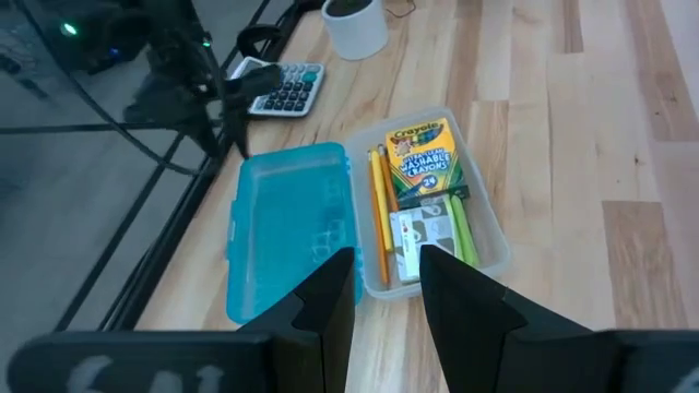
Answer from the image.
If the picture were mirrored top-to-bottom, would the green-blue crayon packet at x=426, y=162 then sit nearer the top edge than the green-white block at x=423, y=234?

no

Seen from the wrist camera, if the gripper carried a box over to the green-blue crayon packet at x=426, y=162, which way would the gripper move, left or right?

right

